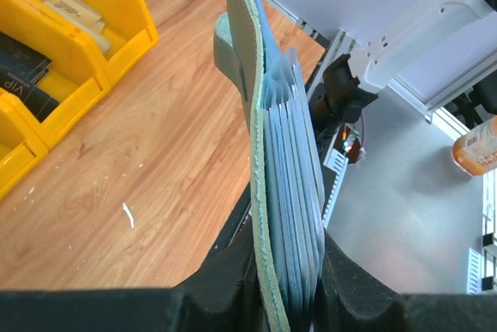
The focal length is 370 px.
The separation between the fingertips and the yellow three-part bin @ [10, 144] measures 16.2 inches.
